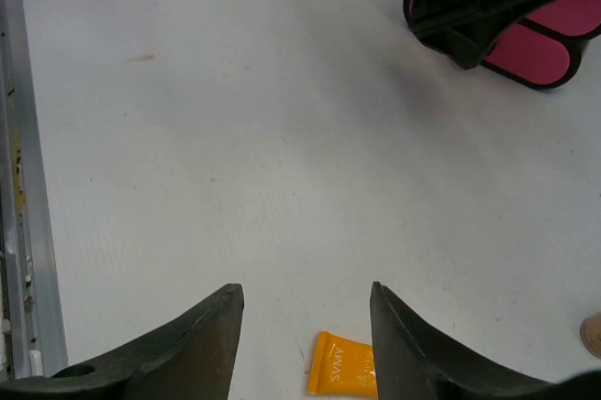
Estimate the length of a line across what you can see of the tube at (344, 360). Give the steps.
True size ≈ 3.9 cm
Opposite edges: (342, 395), (346, 339)
Size in the image = √((346 − 342)² + (395 − 339)²) = 56 px
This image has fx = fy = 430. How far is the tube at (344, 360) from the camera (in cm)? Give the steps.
Distance = focal length × true size ÷ size in the image = 430 × 3.9 ÷ 56 = 29.9 cm
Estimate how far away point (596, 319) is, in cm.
33.0
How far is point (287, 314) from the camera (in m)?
0.33
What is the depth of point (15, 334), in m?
0.31
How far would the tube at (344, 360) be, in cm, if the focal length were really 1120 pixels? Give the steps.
Distance = focal length × true size ÷ size in the image = 1120 × 3.9 ÷ 56 = 78.0 cm
